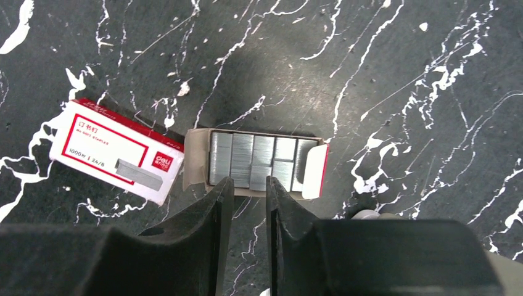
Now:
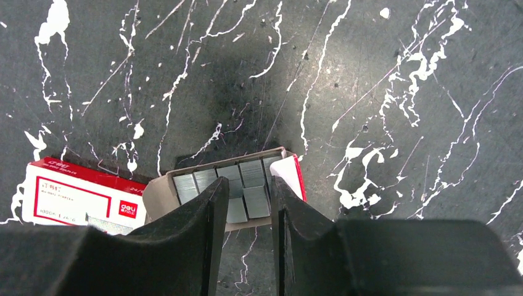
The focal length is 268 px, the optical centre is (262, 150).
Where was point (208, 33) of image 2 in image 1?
[272, 11]
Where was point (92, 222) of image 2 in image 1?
[121, 172]
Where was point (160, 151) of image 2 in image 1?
[201, 112]
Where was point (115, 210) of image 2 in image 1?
[148, 161]
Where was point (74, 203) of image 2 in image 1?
[108, 148]
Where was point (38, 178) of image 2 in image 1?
[77, 116]
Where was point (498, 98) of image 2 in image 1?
[496, 116]
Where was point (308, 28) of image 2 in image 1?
[359, 25]
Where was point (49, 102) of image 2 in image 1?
[100, 44]
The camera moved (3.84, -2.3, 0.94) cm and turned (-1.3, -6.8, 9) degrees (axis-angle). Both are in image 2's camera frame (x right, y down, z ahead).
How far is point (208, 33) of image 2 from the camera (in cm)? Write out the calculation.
Match in image 1: (272, 11)
Lens distortion: small
With the camera's turn undone = (272, 11) rotated by (1.3, 6.8, -9) degrees = (281, 0)
Parallax in x = 281 - 208 = 73 px
Pixels from centre = 281 - 262 = 19 px
Depth = (focal length · move right - pixels from centre · move ahead) / parallax = (268 · 3.84 - 19 · 0.94) / 73 = (1029.12 - 17.86) / 73 = 1011.26 / 73 = 13.9 cm
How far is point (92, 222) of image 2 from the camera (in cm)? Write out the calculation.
Match in image 1: (121, 172)
Lens distortion: small
With the camera's turn undone = (121, 172) rotated by (1.3, 6.8, -9) degrees = (164, 183)
Parallax in x = 164 - 92 = 72 px
Pixels from centre = 164 - 262 = -98 px
Depth = (focal length · move right - pixels from centre · move ahead) / parallax = (268 · 3.84 - (-98) · 0.94) / 72 = (1029.12 - (-92.12)) / 72 = 1121.24 / 72 = 15.6 cm
